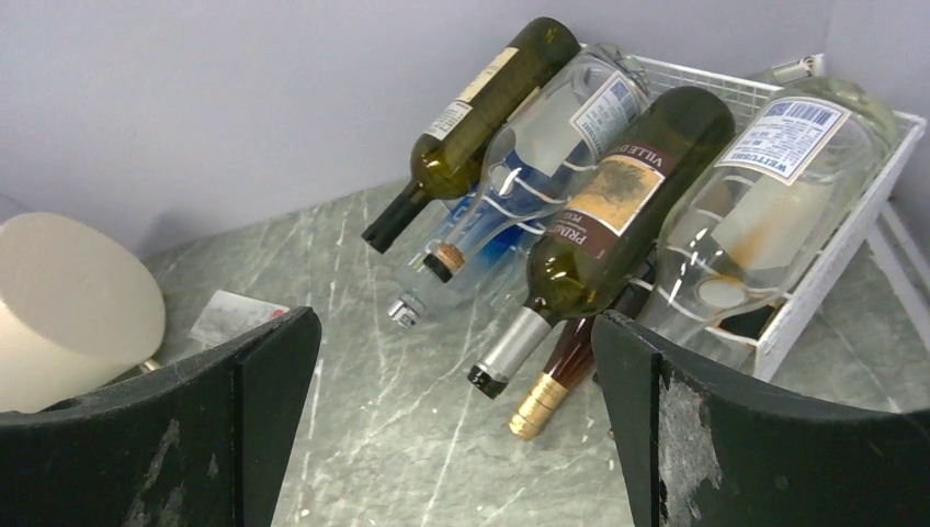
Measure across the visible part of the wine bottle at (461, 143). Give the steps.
Physical size ≈ 29.1 cm
Edges: (368, 243), (569, 30)
Size in pixels = √((569 - 368)² + (243 - 30)²) = 293 px
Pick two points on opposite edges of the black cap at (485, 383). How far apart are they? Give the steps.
Physical size ≈ 2.8 cm
Edges: (468, 373), (501, 392)
Size in pixels = √((501 - 468)² + (392 - 373)²) = 38 px
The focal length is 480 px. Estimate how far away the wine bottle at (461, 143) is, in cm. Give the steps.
Distance from the camera = focal length · physical size / size in pixels = 480 · 29.1 / 293 = 47.7 cm
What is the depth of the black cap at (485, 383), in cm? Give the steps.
Distance from the camera = focal length · physical size / size in pixels = 480 · 2.8 / 38 = 35.4 cm
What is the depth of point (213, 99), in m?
0.611
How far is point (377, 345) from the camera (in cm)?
58.1
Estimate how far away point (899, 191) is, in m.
0.452
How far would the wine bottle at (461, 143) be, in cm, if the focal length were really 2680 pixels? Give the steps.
Distance from the camera = focal length · physical size / size in pixels = 2680 · 29.1 / 293 = 266.2 cm
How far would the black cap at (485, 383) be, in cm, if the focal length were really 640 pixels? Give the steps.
Distance from the camera = focal length · physical size / size in pixels = 640 · 2.8 / 38 = 47.2 cm
